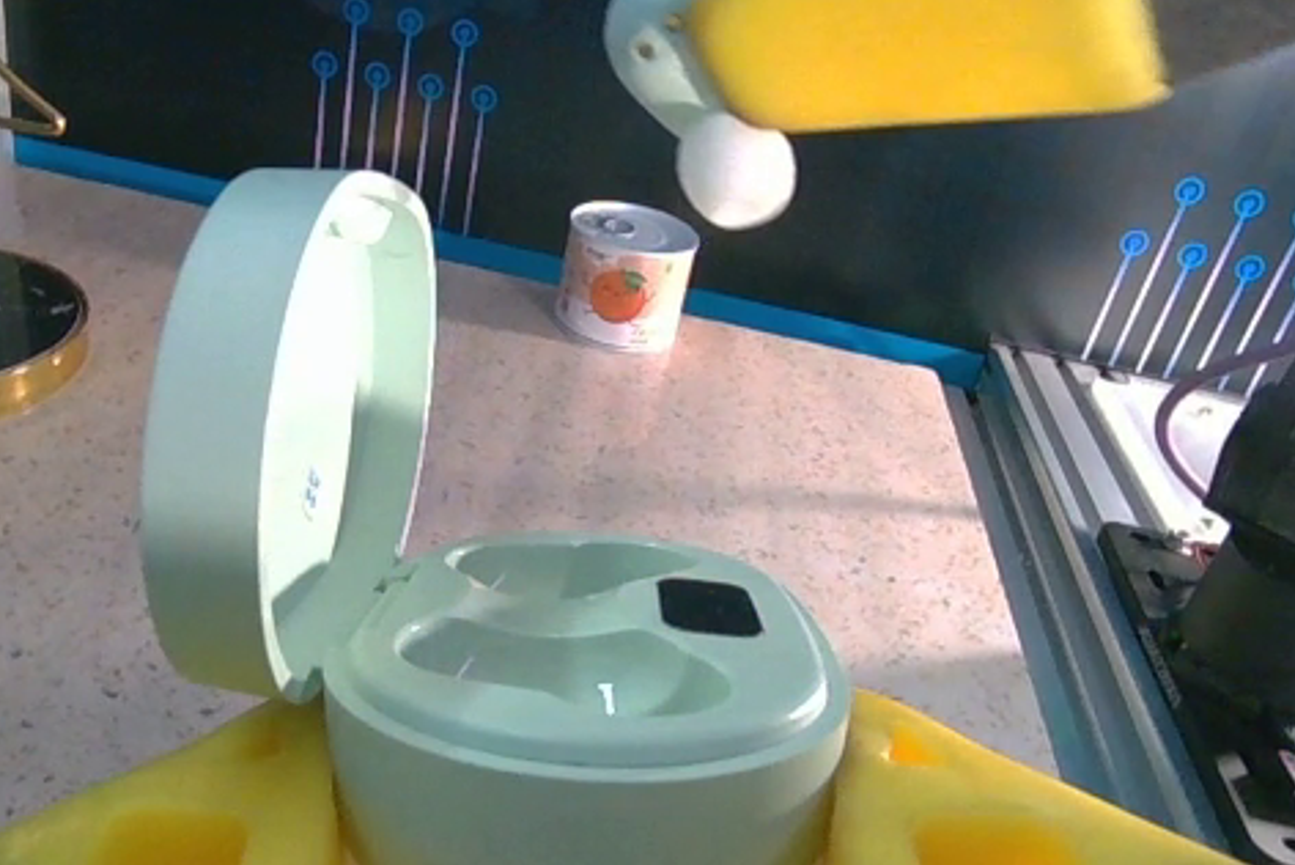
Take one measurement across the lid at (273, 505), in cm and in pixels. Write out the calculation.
Real size ~ 3.7 cm
Edges: (245, 691), (325, 170)
Size in the image = sqrt((325 - 245)**2 + (691 - 170)**2) = 527 px
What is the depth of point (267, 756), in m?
0.074
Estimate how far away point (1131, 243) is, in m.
0.672
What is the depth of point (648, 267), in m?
0.587
